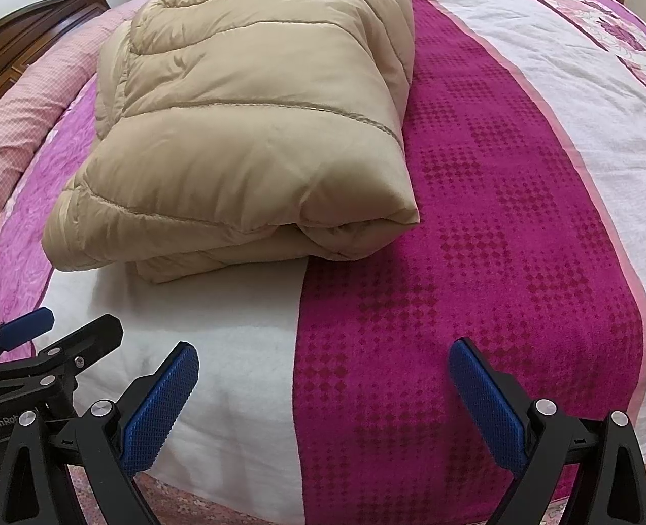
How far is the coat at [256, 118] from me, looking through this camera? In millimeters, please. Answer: 94
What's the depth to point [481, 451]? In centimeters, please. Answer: 10.0
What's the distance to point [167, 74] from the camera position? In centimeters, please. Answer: 12.1
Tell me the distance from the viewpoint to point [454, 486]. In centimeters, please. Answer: 9.8
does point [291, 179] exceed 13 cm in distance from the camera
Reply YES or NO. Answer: NO
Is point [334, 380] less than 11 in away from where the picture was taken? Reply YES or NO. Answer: YES
